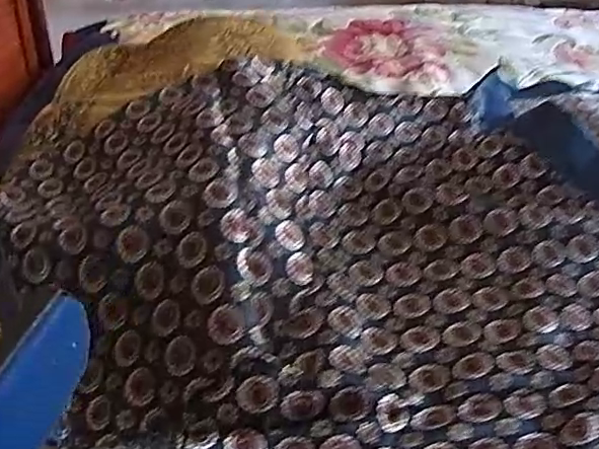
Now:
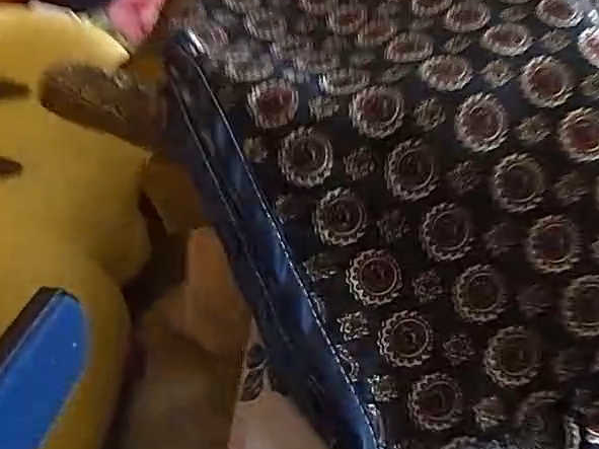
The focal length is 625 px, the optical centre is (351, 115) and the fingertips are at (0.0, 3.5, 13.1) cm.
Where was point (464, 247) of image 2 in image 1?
[122, 320]
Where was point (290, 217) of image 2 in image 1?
[29, 300]
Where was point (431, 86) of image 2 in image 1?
[103, 223]
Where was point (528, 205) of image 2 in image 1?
[155, 294]
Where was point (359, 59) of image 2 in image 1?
[83, 208]
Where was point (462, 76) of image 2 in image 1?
[123, 216]
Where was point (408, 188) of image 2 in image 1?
[91, 284]
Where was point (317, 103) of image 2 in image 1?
[43, 234]
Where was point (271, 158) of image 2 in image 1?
[19, 266]
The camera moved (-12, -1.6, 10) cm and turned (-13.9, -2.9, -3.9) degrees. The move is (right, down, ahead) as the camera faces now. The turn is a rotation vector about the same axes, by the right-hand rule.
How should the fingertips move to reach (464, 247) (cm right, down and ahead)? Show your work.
In image 1: (122, 320)
Lens distortion: too large to triangulate
Estimated depth ~ 16.2 cm
Right of the camera = (x - centre x) * depth / focal length = (464 - 351) * 16.2 / 625 = 2.9 cm
Down from the camera = (y - centre y) * depth / focal length = (247 - 115) * 16.2 / 625 = 3.4 cm
From the fingertips = (right, down, depth) - fingertips = (2.9, 3.4, 16.2) - (0.0, 3.5, 13.1) = (2.9, -0.1, 3.1) cm
Would closing now pinch that exact spot? no
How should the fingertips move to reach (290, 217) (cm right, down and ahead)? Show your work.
In image 1: (29, 300)
Lens distortion: too large to triangulate
Estimated depth ~ 16.7 cm
Right of the camera = (x - centre x) * depth / focal length = (290 - 351) * 16.7 / 625 = -1.6 cm
Down from the camera = (y - centre y) * depth / focal length = (217 - 115) * 16.7 / 625 = 2.7 cm
From the fingertips = (right, down, depth) - fingertips = (-1.6, 2.7, 16.7) - (0.0, 3.5, 13.1) = (-1.6, -0.8, 3.6) cm
Would closing now pinch that exact spot? no
